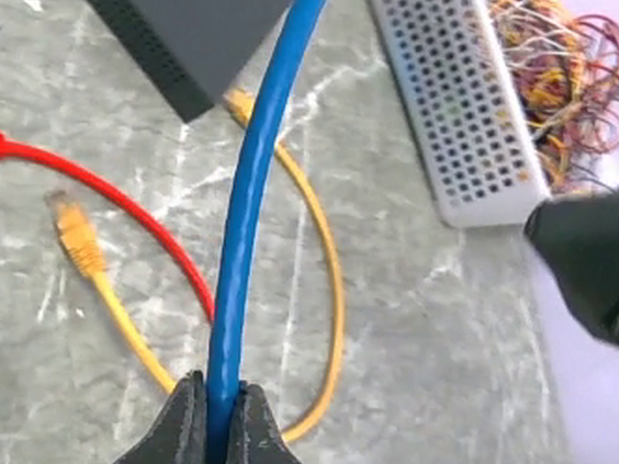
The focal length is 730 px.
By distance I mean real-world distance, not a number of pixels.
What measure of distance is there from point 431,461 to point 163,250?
0.273 meters

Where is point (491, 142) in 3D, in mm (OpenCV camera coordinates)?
(145, -70, 608)

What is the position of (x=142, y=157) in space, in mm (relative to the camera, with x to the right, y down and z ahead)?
(-89, -39, 391)

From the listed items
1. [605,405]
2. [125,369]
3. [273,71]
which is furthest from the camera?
[605,405]

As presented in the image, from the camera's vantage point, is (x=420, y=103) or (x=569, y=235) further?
(x=420, y=103)

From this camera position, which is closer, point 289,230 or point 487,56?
point 289,230

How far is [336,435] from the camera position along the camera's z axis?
446mm

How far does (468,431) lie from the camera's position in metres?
0.588

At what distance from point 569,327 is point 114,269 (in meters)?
0.599

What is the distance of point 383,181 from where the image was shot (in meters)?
0.602

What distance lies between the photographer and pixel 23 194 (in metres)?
0.322

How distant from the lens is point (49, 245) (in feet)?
1.064

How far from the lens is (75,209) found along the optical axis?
330 millimetres

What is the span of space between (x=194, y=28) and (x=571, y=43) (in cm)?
34.8

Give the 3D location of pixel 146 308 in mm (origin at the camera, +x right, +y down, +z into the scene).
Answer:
(-81, 38, 358)

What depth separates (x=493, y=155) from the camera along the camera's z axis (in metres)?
0.609

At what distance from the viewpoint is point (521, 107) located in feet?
2.080

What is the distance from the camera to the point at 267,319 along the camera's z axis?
43.0cm

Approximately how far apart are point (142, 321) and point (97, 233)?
0.157 ft

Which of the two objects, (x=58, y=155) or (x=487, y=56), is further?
(x=487, y=56)

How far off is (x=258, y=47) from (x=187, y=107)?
3.02 inches

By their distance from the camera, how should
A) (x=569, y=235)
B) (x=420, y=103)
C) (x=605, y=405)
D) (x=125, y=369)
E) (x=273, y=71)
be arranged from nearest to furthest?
(x=273, y=71)
(x=569, y=235)
(x=125, y=369)
(x=420, y=103)
(x=605, y=405)

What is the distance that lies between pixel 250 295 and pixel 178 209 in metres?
0.067
